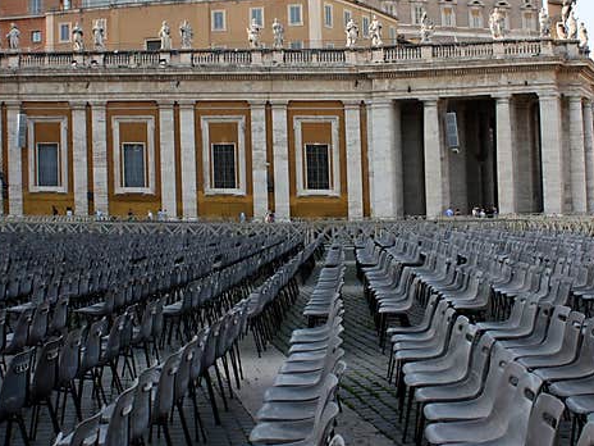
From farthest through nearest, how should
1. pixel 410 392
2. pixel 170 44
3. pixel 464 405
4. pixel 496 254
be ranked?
pixel 170 44 > pixel 496 254 > pixel 410 392 > pixel 464 405

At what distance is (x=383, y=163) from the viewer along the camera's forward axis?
139ft

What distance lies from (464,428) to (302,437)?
1075 mm

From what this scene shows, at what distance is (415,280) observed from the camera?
45.7ft

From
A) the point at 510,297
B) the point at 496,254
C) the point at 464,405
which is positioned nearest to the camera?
the point at 464,405

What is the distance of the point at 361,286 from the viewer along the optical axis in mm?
21101

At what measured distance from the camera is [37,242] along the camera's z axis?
2324 cm

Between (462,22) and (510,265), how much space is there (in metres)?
62.9

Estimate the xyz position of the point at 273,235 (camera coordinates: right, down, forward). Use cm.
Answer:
(-72, 37, 2701)

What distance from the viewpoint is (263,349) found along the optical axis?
496 inches

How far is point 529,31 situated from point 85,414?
7142cm

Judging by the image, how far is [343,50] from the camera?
43.0 meters

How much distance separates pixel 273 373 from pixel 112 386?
2.09 meters

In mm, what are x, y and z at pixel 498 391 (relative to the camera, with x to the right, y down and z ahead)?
(1336, 1115, 5878)

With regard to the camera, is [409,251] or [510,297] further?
[409,251]

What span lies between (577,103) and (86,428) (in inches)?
1608

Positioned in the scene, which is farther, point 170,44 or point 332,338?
point 170,44

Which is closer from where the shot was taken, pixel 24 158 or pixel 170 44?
pixel 24 158

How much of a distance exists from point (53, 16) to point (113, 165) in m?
18.4

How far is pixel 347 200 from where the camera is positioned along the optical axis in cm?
4272

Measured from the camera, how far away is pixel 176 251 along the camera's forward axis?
19.7 m

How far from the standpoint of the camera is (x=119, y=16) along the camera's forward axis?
176ft

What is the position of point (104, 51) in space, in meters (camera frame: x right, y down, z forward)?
(-9.22, -8.18, 42.42)
